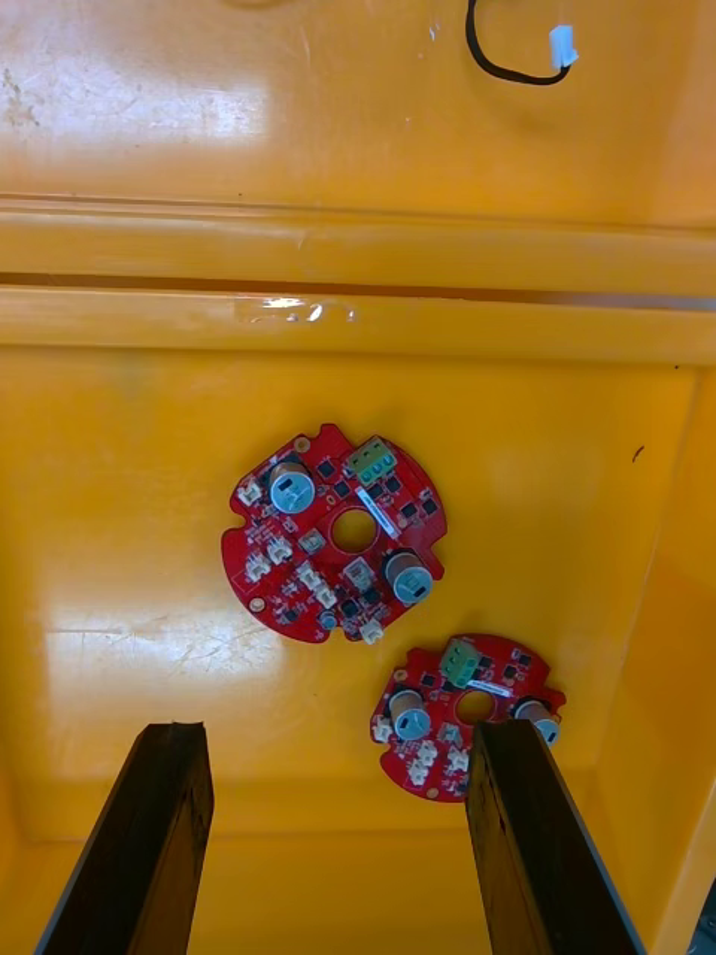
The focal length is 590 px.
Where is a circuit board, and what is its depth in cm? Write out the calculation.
Position in the image: (290, 575)
Opposite edges: (249, 611), (416, 464)
Span in pixels = sqrt((416 - 249)**2 + (611 - 464)**2) = 222 px
Physical span ~ 9.1 cm
Depth = focal length * physical span / span in pixels = 590 * 9.1 / 222 = 24.2 cm
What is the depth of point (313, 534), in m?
0.236
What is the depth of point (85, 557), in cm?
24.5
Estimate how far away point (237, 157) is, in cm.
19.6
